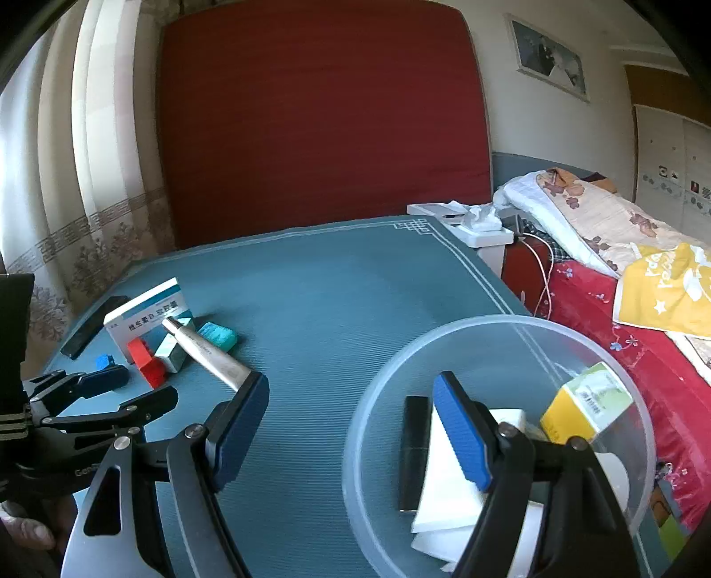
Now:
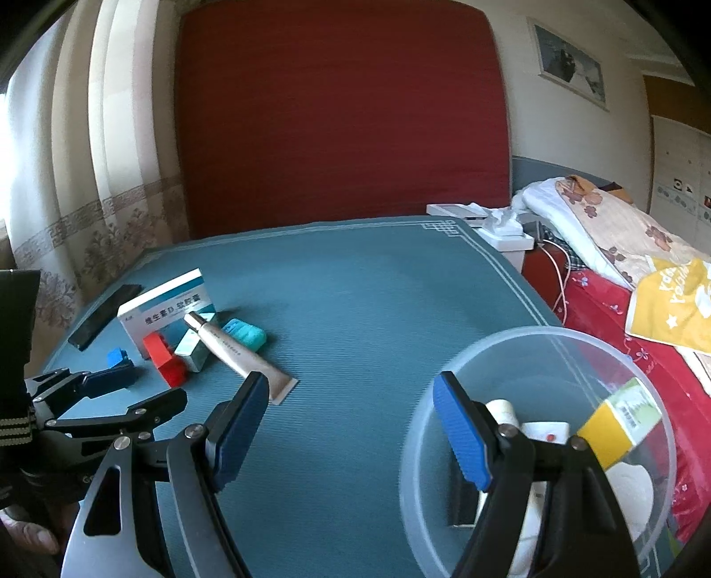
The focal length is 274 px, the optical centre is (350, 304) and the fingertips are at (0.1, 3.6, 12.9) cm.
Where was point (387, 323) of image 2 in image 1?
[353, 320]
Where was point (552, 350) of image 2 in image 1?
[516, 338]
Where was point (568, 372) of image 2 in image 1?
[533, 360]
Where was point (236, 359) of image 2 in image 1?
[209, 359]
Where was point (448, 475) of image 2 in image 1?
[398, 461]
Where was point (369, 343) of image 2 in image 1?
[336, 340]
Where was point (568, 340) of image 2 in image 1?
[533, 328]
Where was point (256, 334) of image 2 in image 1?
[227, 335]
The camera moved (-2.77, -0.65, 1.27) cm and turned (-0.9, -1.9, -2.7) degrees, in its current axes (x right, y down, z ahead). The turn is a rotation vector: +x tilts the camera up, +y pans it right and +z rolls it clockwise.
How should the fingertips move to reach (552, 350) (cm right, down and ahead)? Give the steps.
In image 1: (516, 338)
Lens distortion: too large to triangulate
Depth ~ 18.3 cm
Right of the camera ~ 17.1 cm
Down from the camera ~ 3.9 cm
Offset = (right, down, depth) - fingertips = (17.1, 3.9, 18.3) - (0.1, 3.6, 12.9) = (17.0, 0.3, 5.4) cm
If I closed now, would that point be between the fingertips? no
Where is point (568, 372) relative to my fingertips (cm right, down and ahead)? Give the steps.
In image 1: (533, 360)
Lens distortion: too large to triangulate
Depth ~ 17.7 cm
Right of the camera ~ 18.9 cm
Down from the camera ~ 6.0 cm
Offset = (right, down, depth) - fingertips = (18.9, 6.0, 17.7) - (0.1, 3.6, 12.9) = (18.8, 2.4, 4.8) cm
If I closed now, would that point be between the fingertips? no
